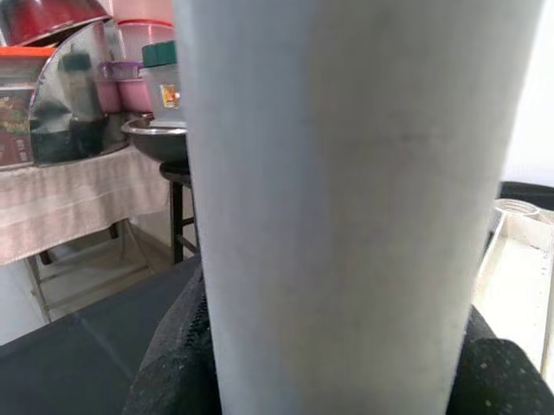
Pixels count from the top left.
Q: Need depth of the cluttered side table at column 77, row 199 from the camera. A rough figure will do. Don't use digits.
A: Seven hundred twenty-three millimetres
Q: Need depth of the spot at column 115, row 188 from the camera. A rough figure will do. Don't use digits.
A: Seven hundred eighty-seven millimetres
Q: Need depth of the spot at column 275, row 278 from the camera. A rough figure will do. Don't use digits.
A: Fifty-seven millimetres
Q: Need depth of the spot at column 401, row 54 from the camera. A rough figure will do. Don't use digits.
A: Forty-four millimetres
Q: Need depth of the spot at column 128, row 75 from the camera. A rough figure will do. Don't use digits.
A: Seven hundred forty millimetres
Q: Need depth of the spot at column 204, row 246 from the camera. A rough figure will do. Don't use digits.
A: Sixty-three millimetres
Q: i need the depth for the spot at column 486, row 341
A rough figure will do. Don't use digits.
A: Sixty-six millimetres
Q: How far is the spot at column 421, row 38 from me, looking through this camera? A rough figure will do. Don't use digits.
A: Forty-four millimetres
